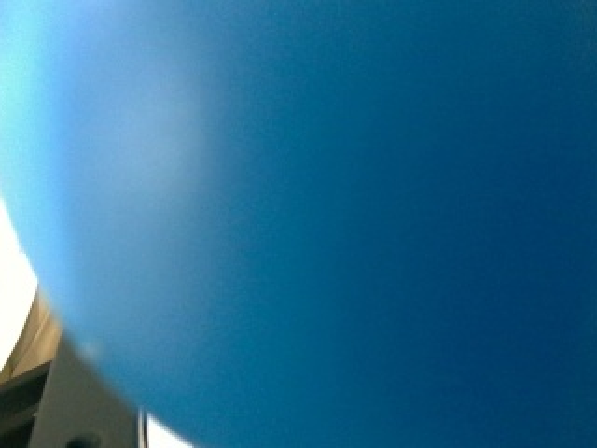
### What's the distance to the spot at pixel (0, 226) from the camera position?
367 millimeters

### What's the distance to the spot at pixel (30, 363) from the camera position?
358 millimeters

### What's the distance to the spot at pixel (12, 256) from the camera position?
355 millimeters

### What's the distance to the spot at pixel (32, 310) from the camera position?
357 millimeters

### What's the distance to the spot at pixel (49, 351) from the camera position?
365 millimeters

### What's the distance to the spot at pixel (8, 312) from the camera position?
337 millimeters

